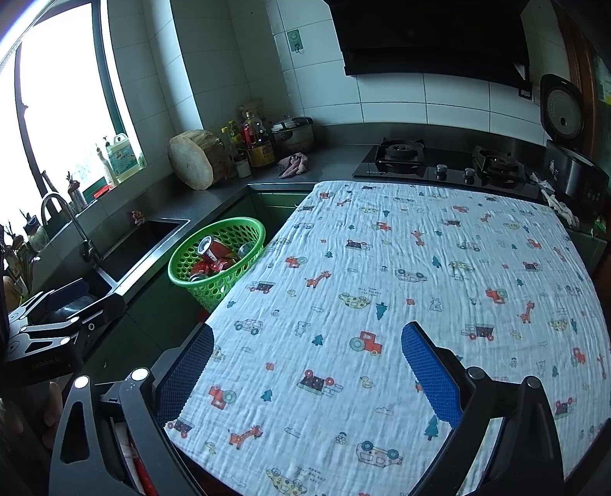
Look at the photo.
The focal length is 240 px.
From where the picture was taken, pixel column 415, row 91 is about 0.849 metres away.
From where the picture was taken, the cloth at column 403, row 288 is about 0.358 metres away.
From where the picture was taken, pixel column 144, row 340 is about 0.590 metres away.
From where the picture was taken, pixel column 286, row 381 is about 0.279 metres away.
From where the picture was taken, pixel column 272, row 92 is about 1.154 metres away.
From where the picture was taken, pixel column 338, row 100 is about 1.049 metres away.
